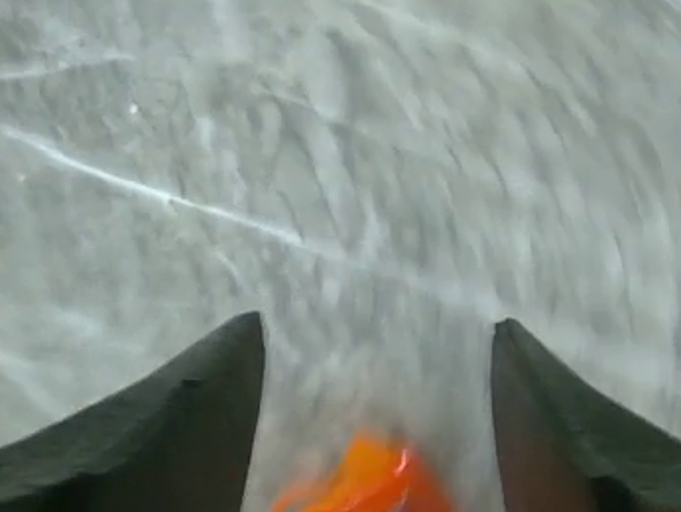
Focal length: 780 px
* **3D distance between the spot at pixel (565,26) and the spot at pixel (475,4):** 1 inch.
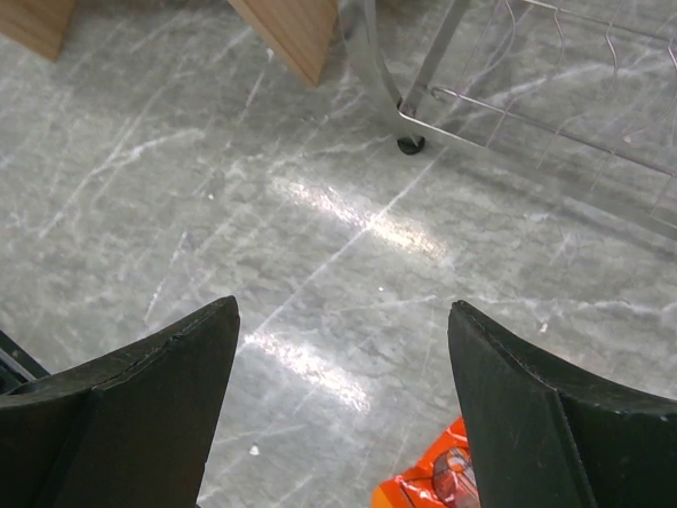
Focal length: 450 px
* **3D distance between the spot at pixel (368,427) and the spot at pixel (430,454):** 2 inches.
